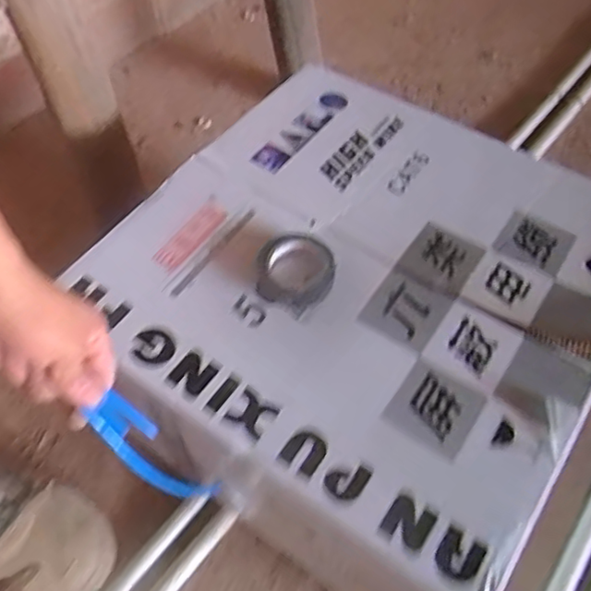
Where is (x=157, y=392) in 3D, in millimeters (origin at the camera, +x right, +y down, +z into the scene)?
(-110, 78, 487)

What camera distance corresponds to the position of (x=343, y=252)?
56.4cm

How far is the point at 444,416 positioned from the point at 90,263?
1.091 ft

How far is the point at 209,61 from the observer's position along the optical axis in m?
1.301

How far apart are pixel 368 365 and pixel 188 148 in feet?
2.400

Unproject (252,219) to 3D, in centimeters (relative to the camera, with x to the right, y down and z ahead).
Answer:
(-4.2, -7.4, 58.3)

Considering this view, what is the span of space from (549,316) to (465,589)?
0.234 meters

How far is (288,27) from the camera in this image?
1004 mm

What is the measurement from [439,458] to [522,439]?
66 mm

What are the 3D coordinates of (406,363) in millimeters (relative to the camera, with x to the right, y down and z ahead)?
(91, 56, 500)

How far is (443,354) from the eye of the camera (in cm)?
50.7

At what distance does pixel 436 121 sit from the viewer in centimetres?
67.0

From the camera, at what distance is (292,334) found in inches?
20.42

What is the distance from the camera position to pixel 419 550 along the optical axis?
16.64 inches

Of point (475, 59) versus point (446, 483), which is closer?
point (446, 483)

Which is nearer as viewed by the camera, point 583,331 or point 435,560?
point 435,560

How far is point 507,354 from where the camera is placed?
504mm

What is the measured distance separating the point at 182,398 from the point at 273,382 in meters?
0.073

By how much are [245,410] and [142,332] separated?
0.114m

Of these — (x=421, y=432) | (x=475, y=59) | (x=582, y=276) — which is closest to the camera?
(x=421, y=432)

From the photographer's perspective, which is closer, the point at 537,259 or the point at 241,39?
the point at 537,259

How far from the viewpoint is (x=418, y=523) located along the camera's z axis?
1.419ft

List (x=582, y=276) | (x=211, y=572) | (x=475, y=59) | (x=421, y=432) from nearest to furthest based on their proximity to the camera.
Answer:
(x=421, y=432) < (x=582, y=276) < (x=211, y=572) < (x=475, y=59)
